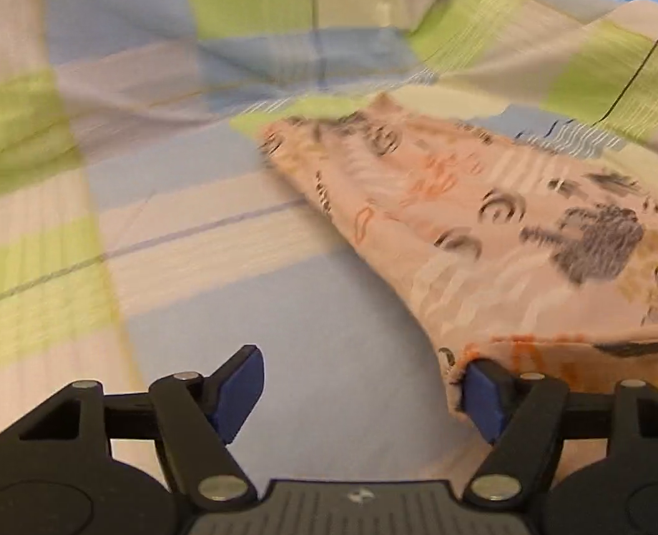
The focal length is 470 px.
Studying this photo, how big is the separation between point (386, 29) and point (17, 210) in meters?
0.538

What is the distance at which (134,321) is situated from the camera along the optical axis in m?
0.231

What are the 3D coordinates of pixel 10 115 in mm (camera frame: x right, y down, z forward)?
(-317, -142, 357)

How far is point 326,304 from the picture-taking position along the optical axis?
0.238 metres

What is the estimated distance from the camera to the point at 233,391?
118 millimetres

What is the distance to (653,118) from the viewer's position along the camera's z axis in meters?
0.406

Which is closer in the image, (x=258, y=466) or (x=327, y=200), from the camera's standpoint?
(x=258, y=466)

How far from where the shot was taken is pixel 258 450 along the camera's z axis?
166mm

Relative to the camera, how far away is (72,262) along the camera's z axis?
10.89 inches

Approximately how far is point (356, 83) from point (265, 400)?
52.0 centimetres

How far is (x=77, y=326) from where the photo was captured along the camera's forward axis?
8.89 inches

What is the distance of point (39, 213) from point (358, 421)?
0.326 meters

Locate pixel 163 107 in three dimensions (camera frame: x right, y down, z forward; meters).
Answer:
(-0.182, -0.171, 0.459)

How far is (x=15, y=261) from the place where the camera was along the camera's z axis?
281 mm

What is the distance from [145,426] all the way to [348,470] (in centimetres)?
9.2

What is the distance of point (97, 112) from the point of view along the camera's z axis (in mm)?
415

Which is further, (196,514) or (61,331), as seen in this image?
(61,331)

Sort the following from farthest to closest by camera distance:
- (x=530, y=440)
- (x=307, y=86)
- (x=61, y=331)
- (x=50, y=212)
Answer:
(x=307, y=86), (x=50, y=212), (x=61, y=331), (x=530, y=440)

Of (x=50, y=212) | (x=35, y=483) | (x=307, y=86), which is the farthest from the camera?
(x=307, y=86)

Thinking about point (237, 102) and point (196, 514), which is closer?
point (196, 514)

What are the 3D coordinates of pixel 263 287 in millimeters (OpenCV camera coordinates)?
(-36, 11, 254)

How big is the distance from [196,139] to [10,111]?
202 millimetres

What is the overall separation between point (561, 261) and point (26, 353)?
0.303m
